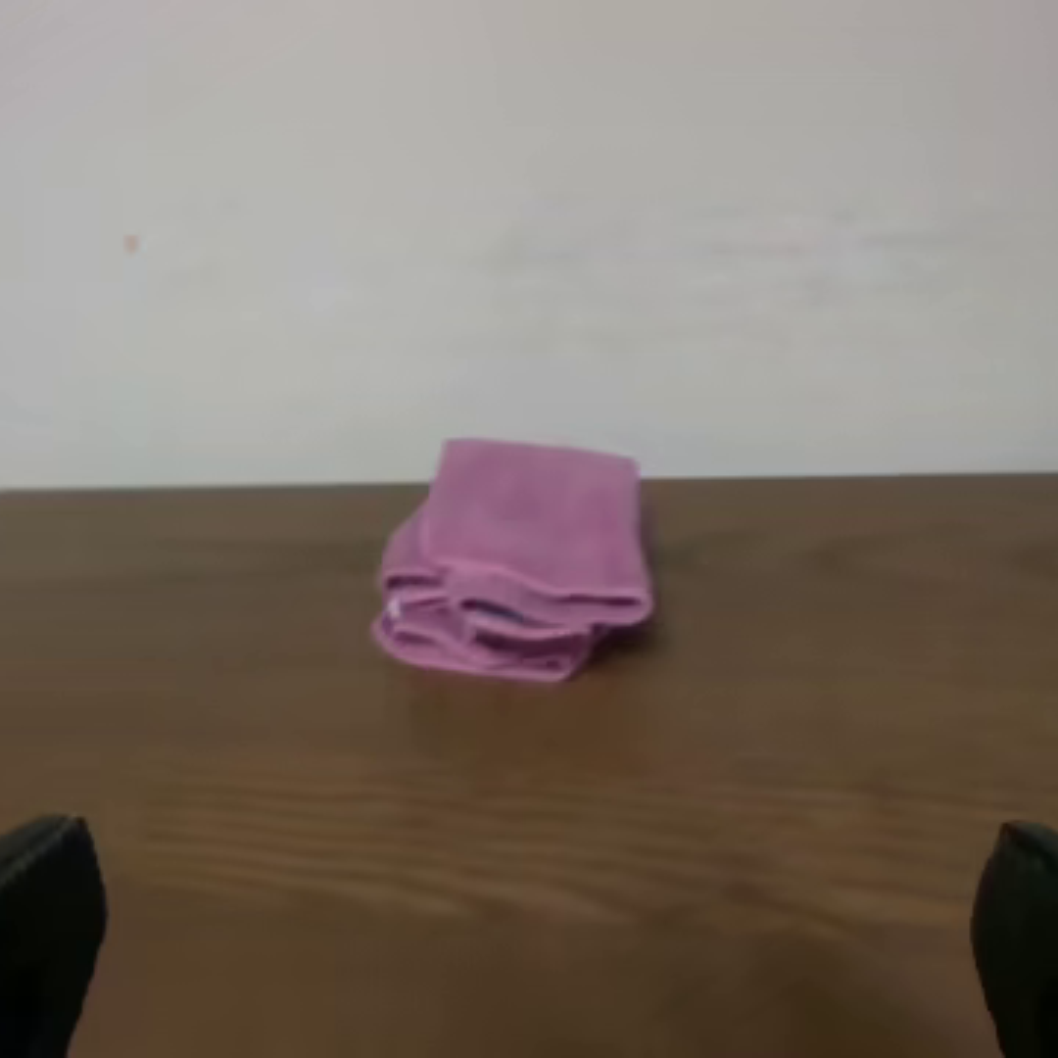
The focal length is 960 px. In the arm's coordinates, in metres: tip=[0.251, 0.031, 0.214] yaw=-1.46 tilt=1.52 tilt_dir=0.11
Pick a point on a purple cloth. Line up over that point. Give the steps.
Purple cloth: at (512, 568)
Going straight down, the gripper lands: below the image
Offset right in the image ≈ -0.021 m
Offset up in the image ≈ 0.313 m
Image right, in the arm's axes = (cos(yaw), sin(yaw)) = (cos(-1.46), sin(-1.46)) = (0.111, -0.994)
Image up, in the arm's axes = (-sin(yaw), cos(yaw)) = (0.994, 0.111)
Move = offset right × image right + offset up × image up = -0.021 × (0.111, -0.994) + 0.313 × (0.994, 0.111) = (0.309, 0.056) m
Target = tip + move = (0.251, 0.031) + (0.309, 0.056) = (0.560, 0.087) m
Length of the move = √(0.309² + 0.056²) = 0.314 m
Lined up before the move (within 0.02 m)? 0.314 ≥ 0.02, so no
